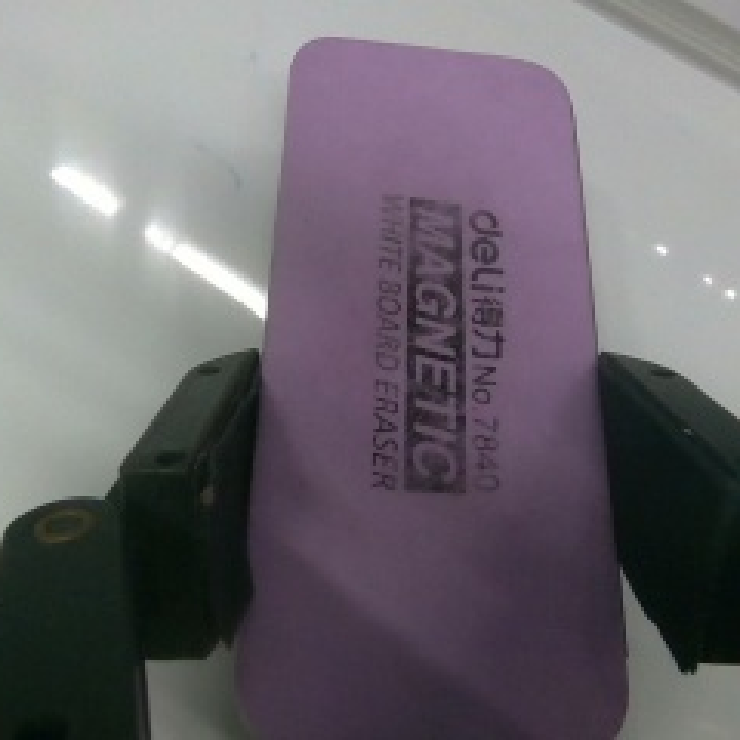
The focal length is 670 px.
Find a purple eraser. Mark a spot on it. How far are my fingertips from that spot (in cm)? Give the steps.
Where the fingertips would meet: pixel (412, 408), depth ≈ 11.2 cm
Purple eraser: pixel (436, 621), depth ≈ 7.6 cm
Ahead = object depth − fingertip depth = 7.6 − 11.2 = -3.6 cm
Right of the fingertips ≈ 0.0 cm
Down from the fingertips ≈ 2.2 cm
Distance = √(ahead² + right² + down²) = √((-3.6)² + 0.0² + 2.2²) = 4.2 cm
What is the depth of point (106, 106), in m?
0.139
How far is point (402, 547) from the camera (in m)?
0.078
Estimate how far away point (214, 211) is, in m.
0.134
